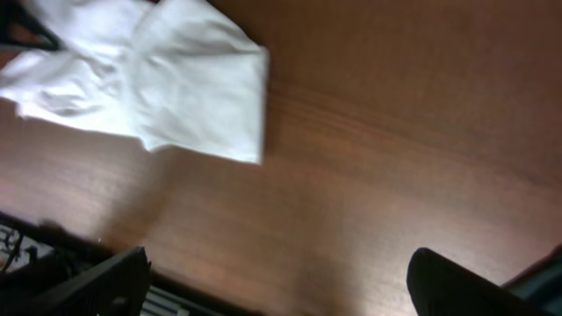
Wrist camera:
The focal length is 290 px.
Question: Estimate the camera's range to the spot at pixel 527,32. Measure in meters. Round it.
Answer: That's 0.32 m.

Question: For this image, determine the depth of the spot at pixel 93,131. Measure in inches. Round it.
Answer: 18 in from the camera.

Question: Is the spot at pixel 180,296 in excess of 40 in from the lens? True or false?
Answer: False.

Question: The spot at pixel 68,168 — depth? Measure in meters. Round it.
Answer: That's 0.48 m.

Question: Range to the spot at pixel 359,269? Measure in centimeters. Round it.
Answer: It's 40 cm away.

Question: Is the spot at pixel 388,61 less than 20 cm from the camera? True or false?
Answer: False.

